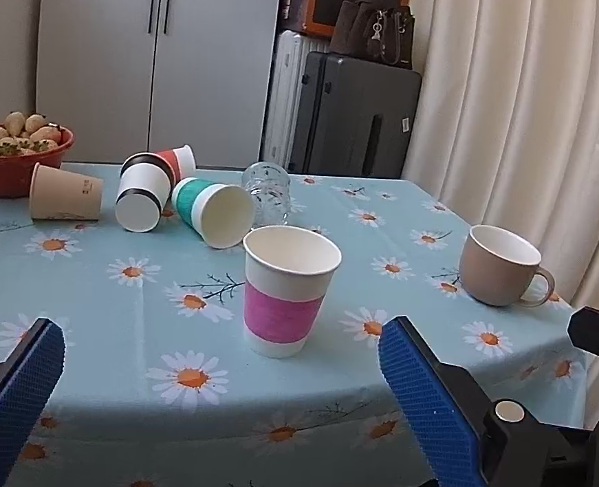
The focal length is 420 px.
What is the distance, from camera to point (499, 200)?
3.832ft

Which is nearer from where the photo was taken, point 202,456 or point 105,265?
point 202,456

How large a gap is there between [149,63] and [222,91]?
33.5cm

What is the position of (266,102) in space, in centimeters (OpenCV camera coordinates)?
(-13.5, -62.1, 180.0)

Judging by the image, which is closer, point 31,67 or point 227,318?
point 227,318

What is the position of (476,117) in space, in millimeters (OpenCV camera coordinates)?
(578, -380, 1231)

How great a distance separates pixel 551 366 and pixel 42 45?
187.5 cm

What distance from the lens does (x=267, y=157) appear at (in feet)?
6.164

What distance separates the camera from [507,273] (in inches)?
17.30

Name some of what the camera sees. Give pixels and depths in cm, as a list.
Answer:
- teal cup (214,212): 46.3 cm
- red cup (173,158): 55.6 cm
- table (97,299): 35.3 cm
- tan cup (64,193): 43.4 cm
- suitcases (349,124): 142.8 cm
- black-banded cup (143,195): 45.4 cm

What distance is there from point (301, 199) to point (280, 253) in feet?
1.127

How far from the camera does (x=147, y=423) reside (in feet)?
0.880

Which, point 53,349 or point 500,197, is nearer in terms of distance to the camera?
point 53,349

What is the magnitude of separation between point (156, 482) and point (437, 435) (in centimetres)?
31.3

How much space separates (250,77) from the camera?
5.657 feet

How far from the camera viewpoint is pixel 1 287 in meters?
0.324

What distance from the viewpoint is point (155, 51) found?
1536 mm

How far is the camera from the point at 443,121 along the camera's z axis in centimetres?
138.9
